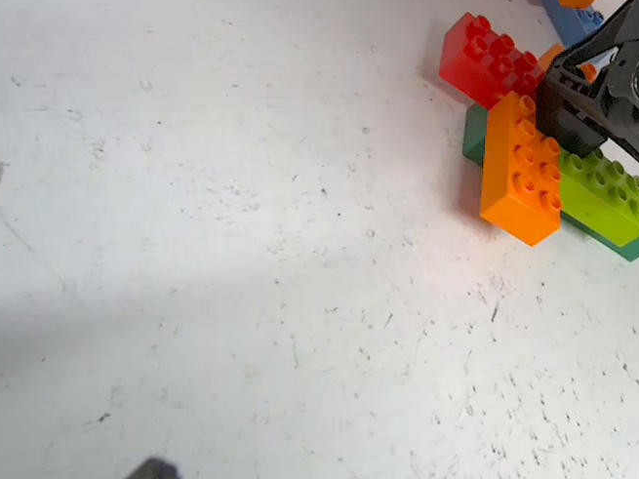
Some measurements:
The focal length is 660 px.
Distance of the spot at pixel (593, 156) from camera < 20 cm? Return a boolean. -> false
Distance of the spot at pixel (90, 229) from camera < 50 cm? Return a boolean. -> true
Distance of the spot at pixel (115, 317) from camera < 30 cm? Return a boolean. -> true
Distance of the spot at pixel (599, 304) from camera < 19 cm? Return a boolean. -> false
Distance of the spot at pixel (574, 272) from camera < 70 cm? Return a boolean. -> true
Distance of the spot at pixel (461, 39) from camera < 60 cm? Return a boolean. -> true
